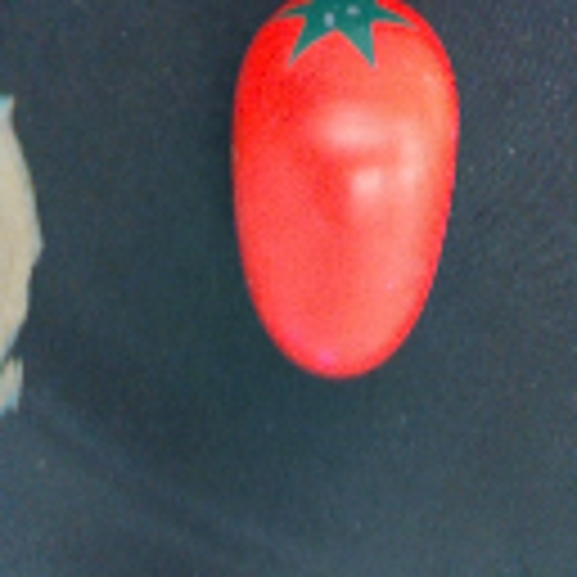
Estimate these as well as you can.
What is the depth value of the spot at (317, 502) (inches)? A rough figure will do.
8
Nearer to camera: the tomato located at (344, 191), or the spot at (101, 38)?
tomato located at (344, 191)
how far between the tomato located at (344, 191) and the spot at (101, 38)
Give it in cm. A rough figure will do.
7
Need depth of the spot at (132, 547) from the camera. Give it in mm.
219
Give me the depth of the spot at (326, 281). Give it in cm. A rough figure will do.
12
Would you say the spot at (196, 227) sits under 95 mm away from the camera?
no
